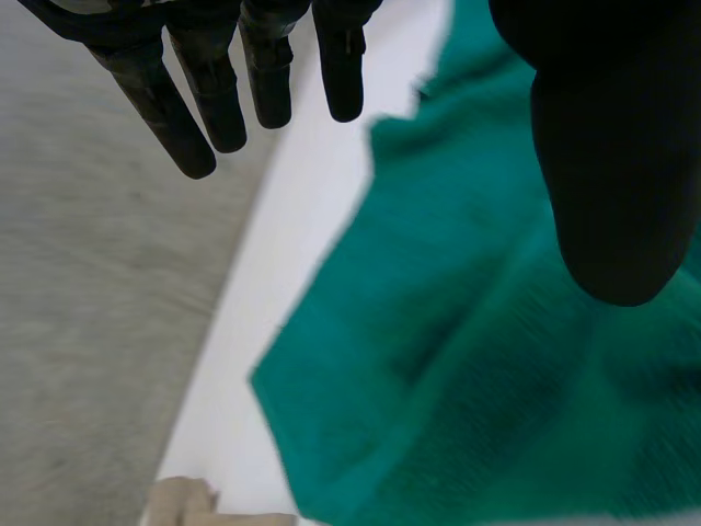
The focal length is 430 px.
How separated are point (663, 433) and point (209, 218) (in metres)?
0.557

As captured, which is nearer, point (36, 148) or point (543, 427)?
point (543, 427)

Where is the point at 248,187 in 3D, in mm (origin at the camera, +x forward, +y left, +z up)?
(648, 156, 119)

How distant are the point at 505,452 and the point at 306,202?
0.370 metres

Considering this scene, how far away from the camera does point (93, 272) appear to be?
0.493 metres

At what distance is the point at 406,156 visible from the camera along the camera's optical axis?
37.5cm

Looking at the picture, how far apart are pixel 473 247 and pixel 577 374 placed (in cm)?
10.4

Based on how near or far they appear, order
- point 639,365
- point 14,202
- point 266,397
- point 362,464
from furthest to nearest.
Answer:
point 14,202 > point 266,397 > point 362,464 > point 639,365

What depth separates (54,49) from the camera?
51.2 cm

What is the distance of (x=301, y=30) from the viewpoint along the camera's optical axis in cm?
79.8

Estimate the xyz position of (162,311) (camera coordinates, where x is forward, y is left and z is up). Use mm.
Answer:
(534, 235, -56)

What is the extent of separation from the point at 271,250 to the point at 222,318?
0.112 meters

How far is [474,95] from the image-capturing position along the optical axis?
12.96 inches

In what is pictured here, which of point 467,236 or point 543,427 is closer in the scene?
point 543,427

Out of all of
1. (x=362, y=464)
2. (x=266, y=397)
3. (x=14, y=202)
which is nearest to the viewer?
(x=362, y=464)

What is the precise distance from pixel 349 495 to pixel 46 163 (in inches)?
19.30

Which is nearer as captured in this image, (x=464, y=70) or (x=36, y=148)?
(x=464, y=70)

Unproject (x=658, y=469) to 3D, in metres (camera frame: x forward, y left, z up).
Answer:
(0.148, -0.107, -0.071)

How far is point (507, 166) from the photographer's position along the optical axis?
10.92 inches

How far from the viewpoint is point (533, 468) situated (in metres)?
0.177

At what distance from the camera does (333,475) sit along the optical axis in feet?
0.855

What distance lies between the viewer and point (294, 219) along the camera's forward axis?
0.509 meters

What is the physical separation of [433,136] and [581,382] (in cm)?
23.9
